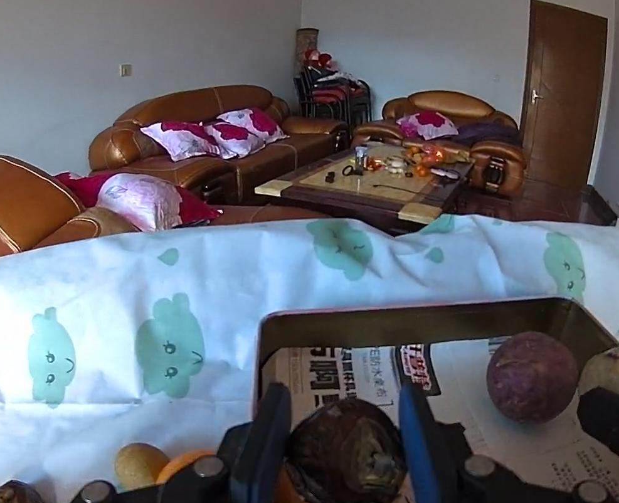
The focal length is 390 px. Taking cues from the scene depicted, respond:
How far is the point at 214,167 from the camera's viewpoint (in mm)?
2076

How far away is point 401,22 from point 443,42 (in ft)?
1.69

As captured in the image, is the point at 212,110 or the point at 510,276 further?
the point at 212,110

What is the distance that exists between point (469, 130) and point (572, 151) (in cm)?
148.3

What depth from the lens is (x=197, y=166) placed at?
2012mm

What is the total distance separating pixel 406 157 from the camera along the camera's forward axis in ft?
6.70

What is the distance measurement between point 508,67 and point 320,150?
7.780 feet

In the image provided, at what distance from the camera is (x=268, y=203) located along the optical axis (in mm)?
1650

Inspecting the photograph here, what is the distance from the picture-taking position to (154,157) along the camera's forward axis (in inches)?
86.41

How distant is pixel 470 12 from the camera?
3.35 m

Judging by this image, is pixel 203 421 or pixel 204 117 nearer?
pixel 203 421

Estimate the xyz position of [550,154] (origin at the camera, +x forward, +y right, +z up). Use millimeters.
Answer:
(3604, 2658, 1175)

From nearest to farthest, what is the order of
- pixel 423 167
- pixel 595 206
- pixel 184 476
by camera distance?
pixel 184 476
pixel 423 167
pixel 595 206

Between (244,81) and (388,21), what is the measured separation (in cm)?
177.4

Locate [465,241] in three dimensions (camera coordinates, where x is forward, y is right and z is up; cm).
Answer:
(25.0, 10.7, 0.8)

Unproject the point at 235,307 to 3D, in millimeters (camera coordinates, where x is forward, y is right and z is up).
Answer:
(226, -45, -33)

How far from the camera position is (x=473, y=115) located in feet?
11.19

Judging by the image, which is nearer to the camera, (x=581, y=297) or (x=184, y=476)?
(x=184, y=476)

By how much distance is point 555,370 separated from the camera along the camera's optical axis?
0.15 meters

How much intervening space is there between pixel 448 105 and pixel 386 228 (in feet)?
8.98

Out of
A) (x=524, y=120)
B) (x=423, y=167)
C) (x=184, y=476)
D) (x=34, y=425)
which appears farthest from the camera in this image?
(x=524, y=120)

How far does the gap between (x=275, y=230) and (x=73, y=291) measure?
14.2 centimetres

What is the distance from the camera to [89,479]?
0.14 m
